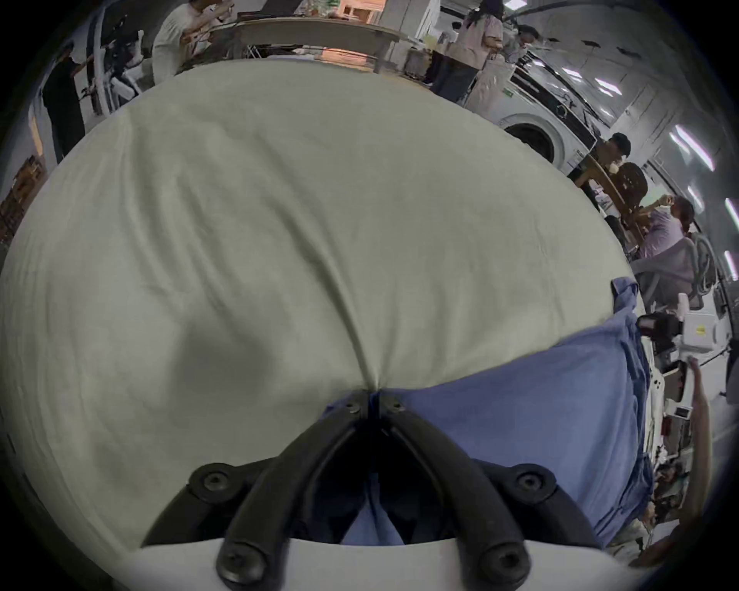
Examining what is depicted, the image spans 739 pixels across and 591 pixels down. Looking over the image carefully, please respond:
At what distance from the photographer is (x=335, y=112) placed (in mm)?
200

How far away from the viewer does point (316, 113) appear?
0.614 feet

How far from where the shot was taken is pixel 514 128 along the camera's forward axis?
2.287ft

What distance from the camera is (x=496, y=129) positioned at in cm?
46.4

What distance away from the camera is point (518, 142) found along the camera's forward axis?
485 mm

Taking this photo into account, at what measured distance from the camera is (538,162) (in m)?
0.439

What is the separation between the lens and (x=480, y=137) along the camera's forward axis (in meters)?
0.333

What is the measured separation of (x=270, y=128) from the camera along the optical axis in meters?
0.164

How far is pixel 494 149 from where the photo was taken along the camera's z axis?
323 millimetres
